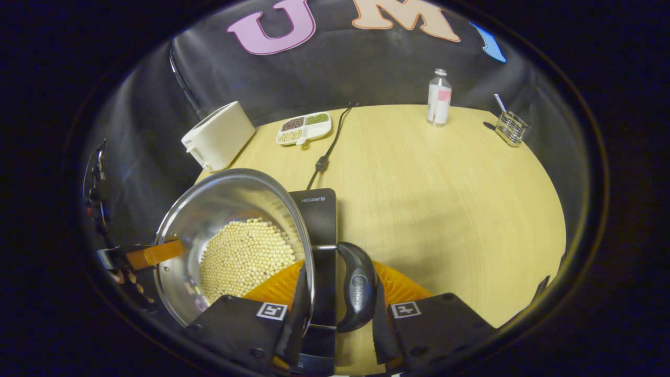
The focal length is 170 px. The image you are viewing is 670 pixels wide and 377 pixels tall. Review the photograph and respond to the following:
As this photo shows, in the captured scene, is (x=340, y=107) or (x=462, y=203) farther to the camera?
(x=340, y=107)

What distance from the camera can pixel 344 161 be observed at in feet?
1.173

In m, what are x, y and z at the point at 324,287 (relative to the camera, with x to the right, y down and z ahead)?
(-0.012, 0.114, 0.153)

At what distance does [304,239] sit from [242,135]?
489mm

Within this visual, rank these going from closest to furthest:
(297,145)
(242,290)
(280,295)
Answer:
1. (280,295)
2. (242,290)
3. (297,145)

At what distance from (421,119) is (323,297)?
53.1 cm

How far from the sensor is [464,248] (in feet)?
0.634

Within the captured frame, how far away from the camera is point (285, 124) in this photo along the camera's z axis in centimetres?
48.7

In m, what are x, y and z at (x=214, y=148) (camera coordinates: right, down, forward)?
(-0.316, -0.131, 0.342)

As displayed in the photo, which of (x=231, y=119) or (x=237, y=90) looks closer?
(x=231, y=119)

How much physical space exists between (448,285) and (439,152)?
0.308m

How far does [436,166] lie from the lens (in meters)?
0.300

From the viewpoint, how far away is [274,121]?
1.874 feet

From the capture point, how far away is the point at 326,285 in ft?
0.508

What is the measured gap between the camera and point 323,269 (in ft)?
0.545

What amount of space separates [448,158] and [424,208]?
0.165 metres

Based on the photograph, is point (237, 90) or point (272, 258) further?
point (237, 90)

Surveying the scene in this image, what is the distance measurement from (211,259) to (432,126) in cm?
59.9

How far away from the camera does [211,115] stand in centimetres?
38.1

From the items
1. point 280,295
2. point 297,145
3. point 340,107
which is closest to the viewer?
point 280,295

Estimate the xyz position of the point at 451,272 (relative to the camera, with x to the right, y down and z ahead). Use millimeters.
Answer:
(170, 131, 177)

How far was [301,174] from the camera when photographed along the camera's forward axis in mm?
353

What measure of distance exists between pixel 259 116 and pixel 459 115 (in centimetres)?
73.2
